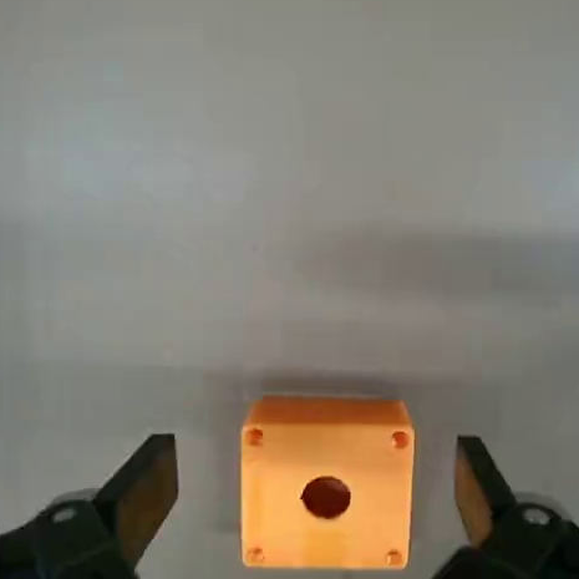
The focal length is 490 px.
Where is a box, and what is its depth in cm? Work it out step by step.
Pixel: (325, 499)
Edge pixels: (242, 481), (412, 484)
Size in the image = sqrt((412 - 242)^2 + (484 - 481)^2) = 170 px
Physical size ≈ 7.5 cm
Distance = focal length * physical size / size in the image = 490 * 7.5 / 170 = 21.6 cm
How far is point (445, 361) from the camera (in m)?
0.240
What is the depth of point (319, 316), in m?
0.235
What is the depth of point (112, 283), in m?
0.229
